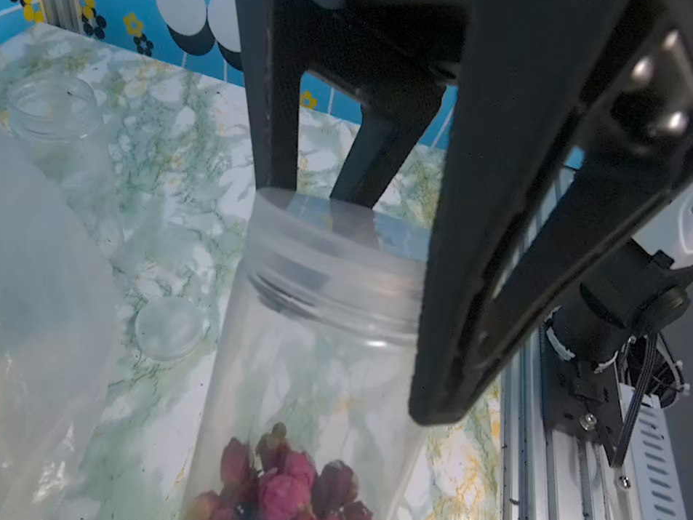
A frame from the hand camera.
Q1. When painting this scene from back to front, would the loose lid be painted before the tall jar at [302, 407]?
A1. yes

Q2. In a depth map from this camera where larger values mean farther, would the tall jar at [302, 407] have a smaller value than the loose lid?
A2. yes

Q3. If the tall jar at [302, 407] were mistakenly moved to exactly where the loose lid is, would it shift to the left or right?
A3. left

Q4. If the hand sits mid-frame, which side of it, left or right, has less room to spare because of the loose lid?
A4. left

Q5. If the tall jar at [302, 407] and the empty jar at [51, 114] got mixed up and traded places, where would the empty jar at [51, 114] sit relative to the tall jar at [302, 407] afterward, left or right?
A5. right

